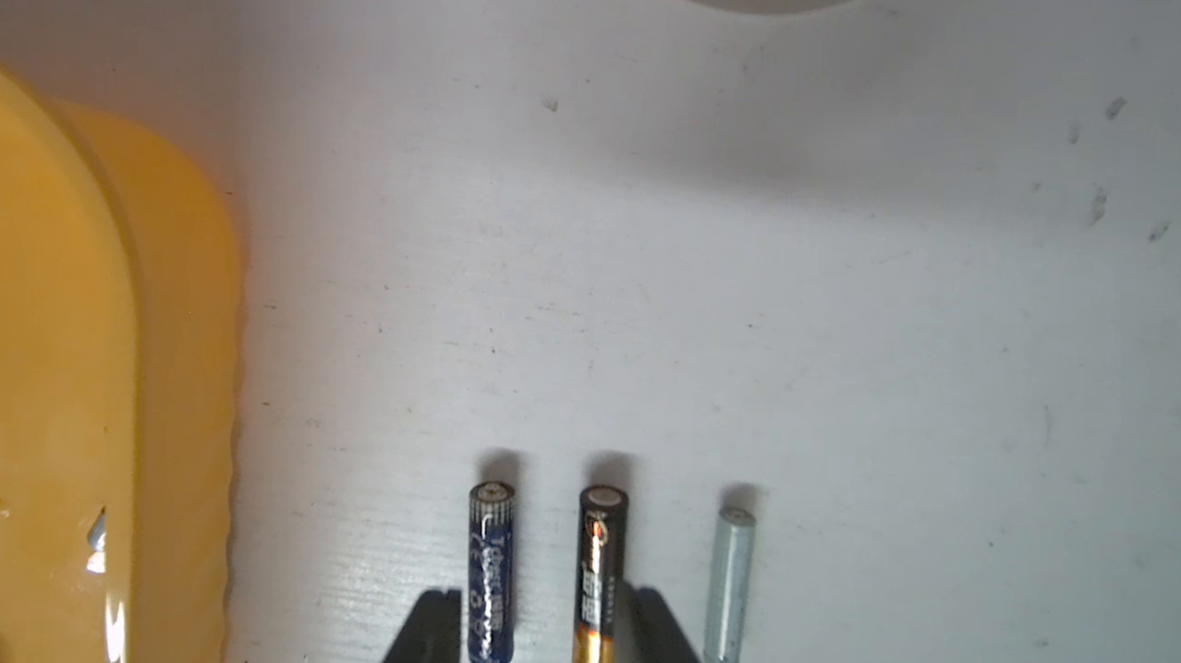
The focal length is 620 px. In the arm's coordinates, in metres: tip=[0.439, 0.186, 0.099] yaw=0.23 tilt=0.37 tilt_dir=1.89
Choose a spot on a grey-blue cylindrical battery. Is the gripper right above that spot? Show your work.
Grey-blue cylindrical battery: at (489, 500)
Where the gripper would land: (541, 425)
Gap right in the image ≈ -0.014 m
Gap up in the image ≈ -0.017 m
Image right, in the arm's axes = (cos(yaw), sin(yaw)) = (cos(0.23), sin(0.23)) = (0.974, 0.228)
Image up, in the arm's axes = (-sin(yaw), cos(yaw)) = (-0.228, 0.974)
Move = gap right * image right + gap up * image up = -0.014 * (0.974, 0.228) + (-0.017) * (-0.228, 0.974) = (-0.010, -0.020) m
Target = tip + move = (0.439, 0.186) + (-0.010, -0.020) = (0.429, 0.166) m
Distance to move = sqrt((-0.010)^2 + (-0.020)^2) = 0.022 m
Lined up (within 0.02 m)? 0.022 >= 0.02, so no
